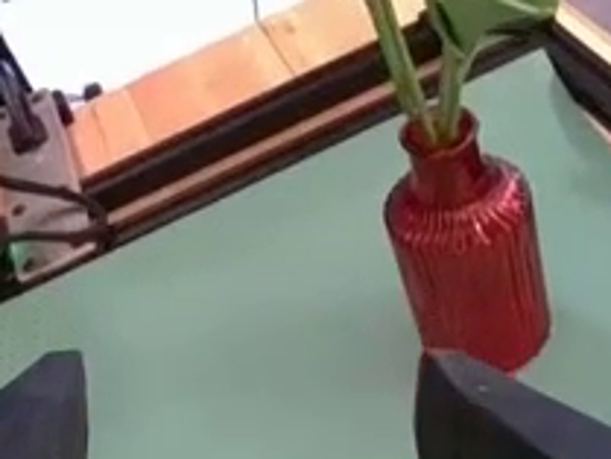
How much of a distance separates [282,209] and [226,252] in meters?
0.041

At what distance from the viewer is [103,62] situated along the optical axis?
2.343 m

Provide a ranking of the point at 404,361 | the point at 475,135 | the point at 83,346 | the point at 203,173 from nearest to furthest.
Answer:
the point at 475,135 < the point at 404,361 < the point at 83,346 < the point at 203,173

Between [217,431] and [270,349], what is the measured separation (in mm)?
51

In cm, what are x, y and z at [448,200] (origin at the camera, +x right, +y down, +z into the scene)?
(5.5, -1.1, 38.3)

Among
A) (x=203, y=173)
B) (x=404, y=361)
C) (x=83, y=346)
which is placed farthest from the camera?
(x=203, y=173)

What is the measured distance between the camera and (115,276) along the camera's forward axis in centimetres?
53.3

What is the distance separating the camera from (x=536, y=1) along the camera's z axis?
10.21 inches

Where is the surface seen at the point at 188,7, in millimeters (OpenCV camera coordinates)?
(-306, -572, 2423)

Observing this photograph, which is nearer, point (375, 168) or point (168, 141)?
point (375, 168)

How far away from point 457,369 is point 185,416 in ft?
1.236

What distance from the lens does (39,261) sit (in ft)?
1.808

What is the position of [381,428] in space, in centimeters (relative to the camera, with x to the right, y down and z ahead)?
(3.3, 9.0, 43.5)

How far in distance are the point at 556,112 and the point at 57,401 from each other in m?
0.487

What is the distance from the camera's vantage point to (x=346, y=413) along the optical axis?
0.445 meters

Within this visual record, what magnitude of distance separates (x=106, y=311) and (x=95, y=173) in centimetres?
11.7

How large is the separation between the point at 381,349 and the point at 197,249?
12.8 cm

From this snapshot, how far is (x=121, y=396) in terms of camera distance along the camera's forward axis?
1.570 feet

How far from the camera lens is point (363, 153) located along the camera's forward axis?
1.799 feet

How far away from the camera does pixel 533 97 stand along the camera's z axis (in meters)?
0.546

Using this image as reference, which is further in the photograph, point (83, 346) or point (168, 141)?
point (168, 141)

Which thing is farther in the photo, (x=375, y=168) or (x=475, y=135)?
(x=375, y=168)

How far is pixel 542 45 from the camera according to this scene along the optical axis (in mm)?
564
